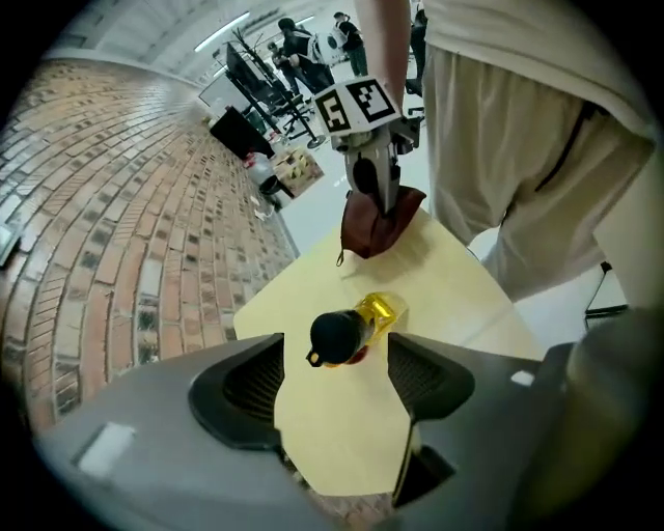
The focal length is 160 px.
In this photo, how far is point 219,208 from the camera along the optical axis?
29.53 inches

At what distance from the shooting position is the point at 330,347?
0.325 feet

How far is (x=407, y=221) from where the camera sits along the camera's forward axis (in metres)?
0.240

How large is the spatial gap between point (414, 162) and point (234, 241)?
150.2cm

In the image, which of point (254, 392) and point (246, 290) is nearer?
point (254, 392)

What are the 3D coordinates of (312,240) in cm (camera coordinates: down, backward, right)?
(-17.4, -135.6, -18.9)

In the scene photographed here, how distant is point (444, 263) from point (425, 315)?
9.9 cm

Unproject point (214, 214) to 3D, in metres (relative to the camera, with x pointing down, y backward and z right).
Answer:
(-0.240, -0.687, -0.629)

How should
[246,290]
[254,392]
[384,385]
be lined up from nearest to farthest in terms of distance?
[254,392]
[384,385]
[246,290]

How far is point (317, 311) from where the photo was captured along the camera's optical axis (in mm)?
330

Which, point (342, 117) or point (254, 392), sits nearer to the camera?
point (254, 392)

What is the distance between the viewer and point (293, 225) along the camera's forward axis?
1.518 m

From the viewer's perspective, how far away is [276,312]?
377mm

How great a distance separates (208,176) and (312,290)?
3.674 feet

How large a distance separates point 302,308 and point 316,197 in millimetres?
1369

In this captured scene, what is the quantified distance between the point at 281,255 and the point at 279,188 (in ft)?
2.757

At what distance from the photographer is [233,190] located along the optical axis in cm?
104.3

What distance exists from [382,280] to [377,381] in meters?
0.190

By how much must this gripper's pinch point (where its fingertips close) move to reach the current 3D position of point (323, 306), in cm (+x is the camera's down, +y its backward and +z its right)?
(4.7, -21.9, -3.2)

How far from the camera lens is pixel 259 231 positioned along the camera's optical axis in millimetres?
1019

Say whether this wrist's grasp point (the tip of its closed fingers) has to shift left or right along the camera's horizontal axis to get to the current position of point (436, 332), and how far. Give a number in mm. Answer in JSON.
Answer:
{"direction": "right", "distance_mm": 165}

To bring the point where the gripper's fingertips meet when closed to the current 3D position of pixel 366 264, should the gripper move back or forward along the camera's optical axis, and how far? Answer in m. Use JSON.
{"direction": "forward", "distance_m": 0.204}

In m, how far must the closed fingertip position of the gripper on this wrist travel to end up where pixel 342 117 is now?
0.221

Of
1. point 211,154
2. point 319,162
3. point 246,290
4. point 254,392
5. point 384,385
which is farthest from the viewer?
point 319,162

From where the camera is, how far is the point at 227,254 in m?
0.617

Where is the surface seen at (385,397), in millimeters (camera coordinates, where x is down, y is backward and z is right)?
(250, -222, 92)

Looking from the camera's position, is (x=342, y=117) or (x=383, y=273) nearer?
(x=342, y=117)
